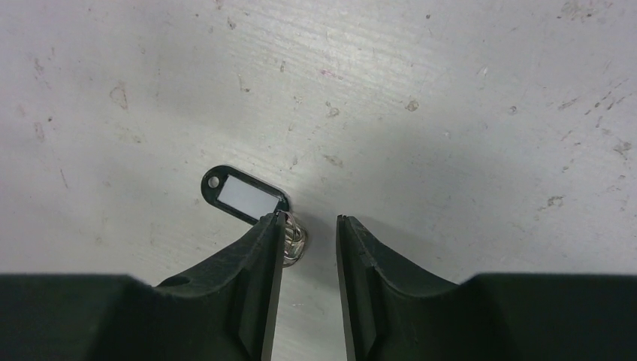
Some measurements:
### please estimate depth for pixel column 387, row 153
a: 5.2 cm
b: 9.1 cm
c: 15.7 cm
c: 15.7 cm

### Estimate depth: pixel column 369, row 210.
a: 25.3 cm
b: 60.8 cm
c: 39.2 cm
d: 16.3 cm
d: 16.3 cm

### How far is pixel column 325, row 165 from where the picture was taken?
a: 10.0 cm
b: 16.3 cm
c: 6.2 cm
b: 16.3 cm

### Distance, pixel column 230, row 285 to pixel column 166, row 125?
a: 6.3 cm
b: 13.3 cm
b: 13.3 cm

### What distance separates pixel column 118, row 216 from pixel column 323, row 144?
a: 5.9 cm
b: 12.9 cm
b: 12.9 cm

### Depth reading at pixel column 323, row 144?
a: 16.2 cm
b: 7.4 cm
a: 16.2 cm

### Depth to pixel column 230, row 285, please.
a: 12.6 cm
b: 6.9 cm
b: 6.9 cm

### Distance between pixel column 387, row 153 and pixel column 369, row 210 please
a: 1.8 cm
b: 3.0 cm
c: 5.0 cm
b: 3.0 cm

